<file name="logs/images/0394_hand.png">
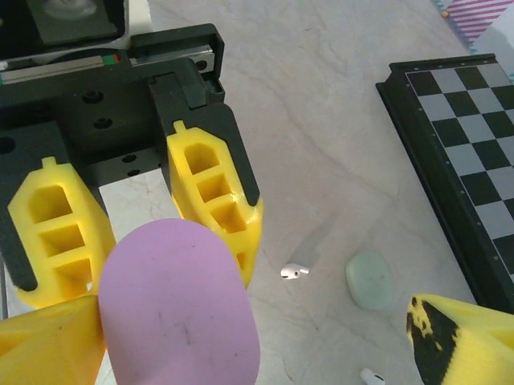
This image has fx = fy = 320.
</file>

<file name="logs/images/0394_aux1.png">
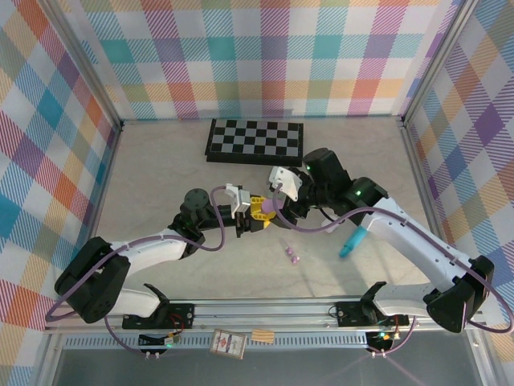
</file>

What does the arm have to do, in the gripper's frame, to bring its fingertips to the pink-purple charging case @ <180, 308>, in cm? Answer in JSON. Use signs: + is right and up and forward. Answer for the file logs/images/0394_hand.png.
{"right_cm": -2.1, "up_cm": 0.8, "forward_cm": -0.6}

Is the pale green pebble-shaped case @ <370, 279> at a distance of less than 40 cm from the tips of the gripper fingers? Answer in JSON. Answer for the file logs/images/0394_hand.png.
{"value": true}

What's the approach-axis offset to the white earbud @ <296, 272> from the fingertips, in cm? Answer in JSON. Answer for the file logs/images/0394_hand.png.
{"value_cm": 19.7}

